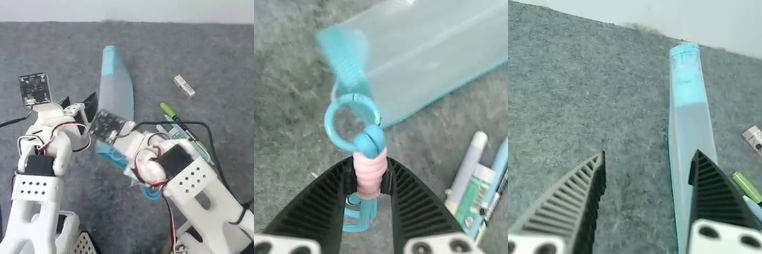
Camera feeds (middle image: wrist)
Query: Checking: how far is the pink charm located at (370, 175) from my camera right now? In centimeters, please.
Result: 12.0 cm
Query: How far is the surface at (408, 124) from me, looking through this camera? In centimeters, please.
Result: 22.0 cm
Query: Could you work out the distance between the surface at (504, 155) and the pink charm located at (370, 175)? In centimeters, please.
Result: 16.9 cm
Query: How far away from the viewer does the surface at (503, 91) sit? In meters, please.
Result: 0.232 m
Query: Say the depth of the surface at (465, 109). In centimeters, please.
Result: 22.8 cm
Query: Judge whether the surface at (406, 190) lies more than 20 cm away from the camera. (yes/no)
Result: no
